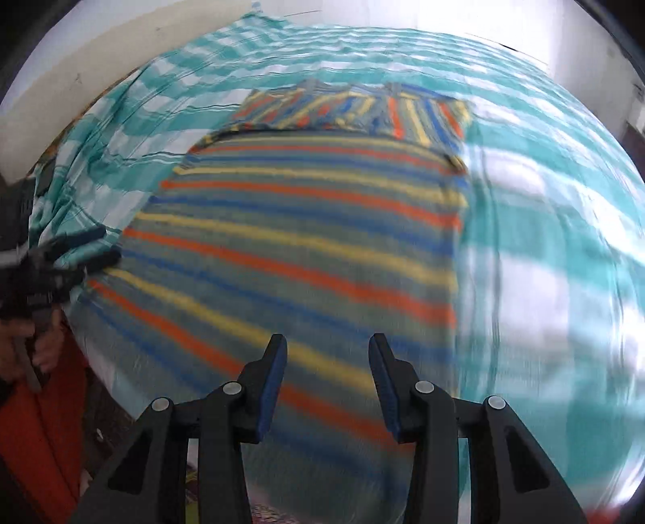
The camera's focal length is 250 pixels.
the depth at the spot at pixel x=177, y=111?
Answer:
Close to 0.448 meters.
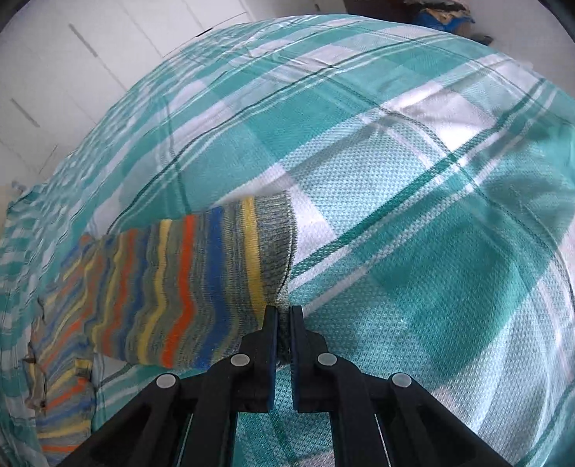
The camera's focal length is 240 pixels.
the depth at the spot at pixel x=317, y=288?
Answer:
Close to 0.121 meters.
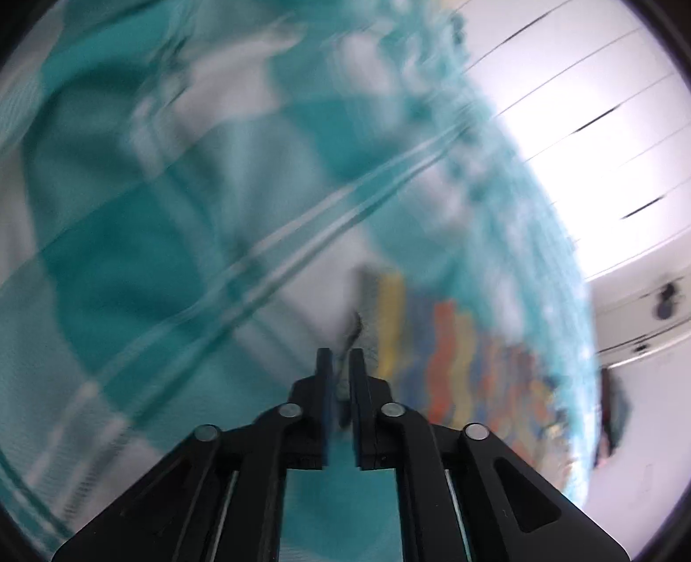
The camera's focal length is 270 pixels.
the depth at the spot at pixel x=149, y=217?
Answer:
Close to 0.094 meters.
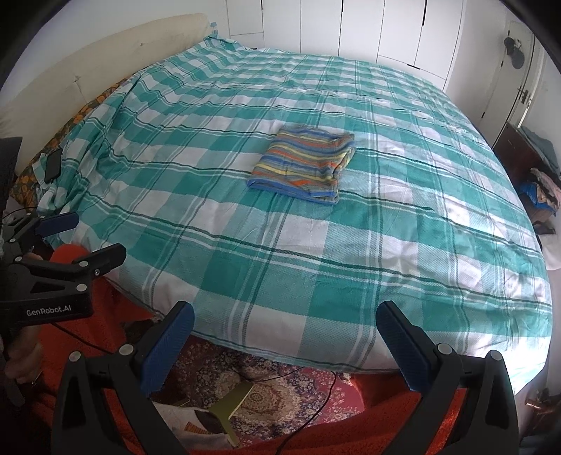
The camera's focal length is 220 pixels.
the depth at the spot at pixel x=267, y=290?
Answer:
Close to 0.310 meters.
